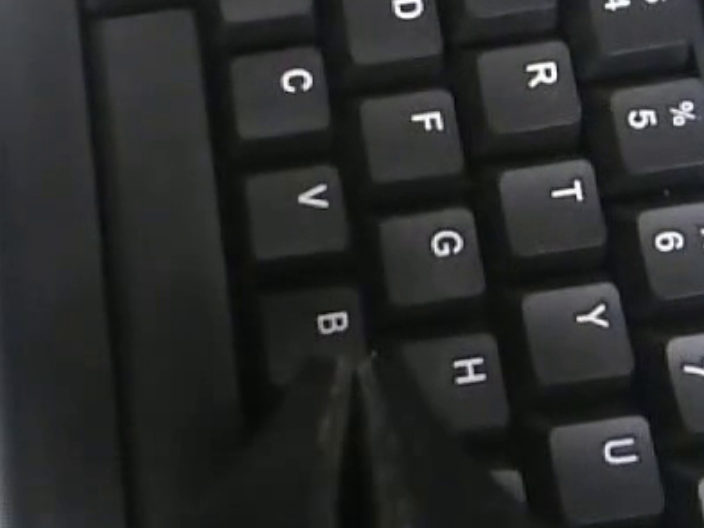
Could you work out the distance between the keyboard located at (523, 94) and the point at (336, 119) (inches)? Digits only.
1.1
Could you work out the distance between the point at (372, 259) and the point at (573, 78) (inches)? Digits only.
1.7
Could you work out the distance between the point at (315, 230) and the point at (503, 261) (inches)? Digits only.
1.1
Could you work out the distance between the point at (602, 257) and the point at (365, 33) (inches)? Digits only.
2.0
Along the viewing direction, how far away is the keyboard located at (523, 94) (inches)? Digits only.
5.3
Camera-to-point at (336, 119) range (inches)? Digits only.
5.4
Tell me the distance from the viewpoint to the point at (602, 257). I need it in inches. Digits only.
5.2
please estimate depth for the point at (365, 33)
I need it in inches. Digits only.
5.4
